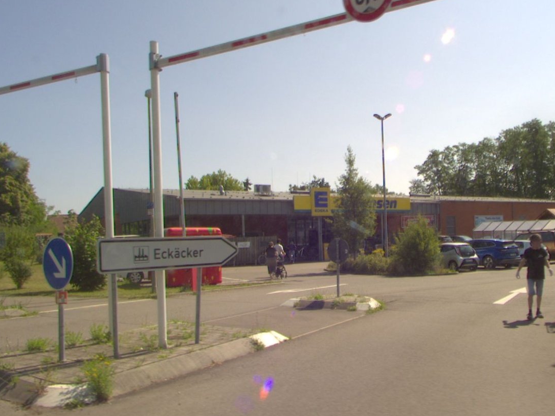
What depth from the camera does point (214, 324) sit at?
372 inches

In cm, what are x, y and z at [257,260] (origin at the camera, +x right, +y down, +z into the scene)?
(-139, 364, 3627)

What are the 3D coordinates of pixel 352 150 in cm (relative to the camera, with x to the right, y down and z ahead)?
(443, -322, 2925)

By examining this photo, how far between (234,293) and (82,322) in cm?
638

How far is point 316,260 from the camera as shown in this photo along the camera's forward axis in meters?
39.5

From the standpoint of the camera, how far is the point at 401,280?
2058cm

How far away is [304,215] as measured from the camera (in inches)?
1720

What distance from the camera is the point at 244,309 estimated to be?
11.6 metres

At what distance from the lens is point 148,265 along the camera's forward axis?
6414 millimetres

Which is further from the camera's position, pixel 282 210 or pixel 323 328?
pixel 282 210

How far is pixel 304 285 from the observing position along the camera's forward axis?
61.8 ft

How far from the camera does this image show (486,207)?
5720cm

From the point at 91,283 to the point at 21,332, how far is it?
9192 mm

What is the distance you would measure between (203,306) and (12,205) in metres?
47.9

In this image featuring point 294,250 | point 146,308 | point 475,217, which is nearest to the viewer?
point 146,308

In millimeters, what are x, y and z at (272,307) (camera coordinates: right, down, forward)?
(-85, 2279, 11854)

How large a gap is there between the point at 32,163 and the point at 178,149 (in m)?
45.7

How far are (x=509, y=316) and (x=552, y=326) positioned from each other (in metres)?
1.25

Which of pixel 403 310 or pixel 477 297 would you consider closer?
pixel 403 310

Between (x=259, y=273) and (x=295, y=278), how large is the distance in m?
4.69

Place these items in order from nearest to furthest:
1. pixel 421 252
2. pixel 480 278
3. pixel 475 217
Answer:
pixel 480 278 < pixel 421 252 < pixel 475 217

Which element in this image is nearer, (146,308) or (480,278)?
(146,308)

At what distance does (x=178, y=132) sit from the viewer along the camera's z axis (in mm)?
16013
